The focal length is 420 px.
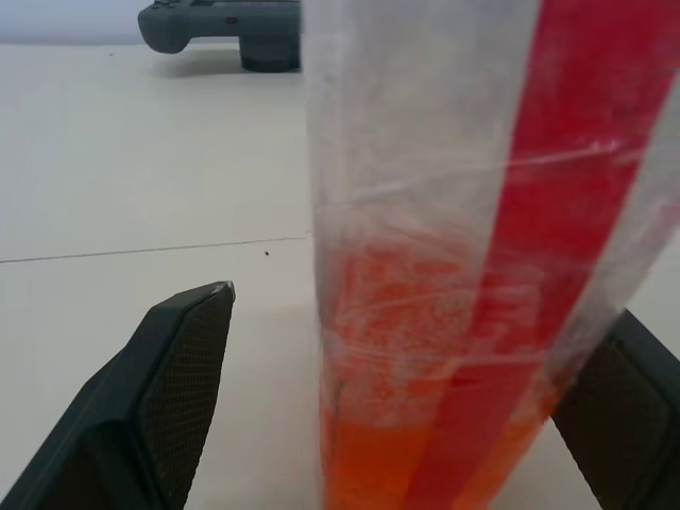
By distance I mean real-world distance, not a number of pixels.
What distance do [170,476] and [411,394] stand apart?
40 mm

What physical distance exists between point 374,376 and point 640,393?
1.57 inches

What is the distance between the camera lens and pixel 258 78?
396 millimetres

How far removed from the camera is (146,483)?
2.39 inches

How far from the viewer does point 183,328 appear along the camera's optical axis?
0.233 feet

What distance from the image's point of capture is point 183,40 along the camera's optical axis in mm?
377

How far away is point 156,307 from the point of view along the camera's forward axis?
77mm

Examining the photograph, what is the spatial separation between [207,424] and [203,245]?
13.3 cm

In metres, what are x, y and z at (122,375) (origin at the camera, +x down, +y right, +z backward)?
(0.018, -0.032, -0.062)

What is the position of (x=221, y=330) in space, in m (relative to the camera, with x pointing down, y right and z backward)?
(0.017, -0.026, -0.092)

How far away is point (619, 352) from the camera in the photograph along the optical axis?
6.7 centimetres

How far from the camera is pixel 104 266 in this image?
7.44 inches

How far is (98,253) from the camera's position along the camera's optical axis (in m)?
0.196

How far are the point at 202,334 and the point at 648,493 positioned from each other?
7.7 centimetres
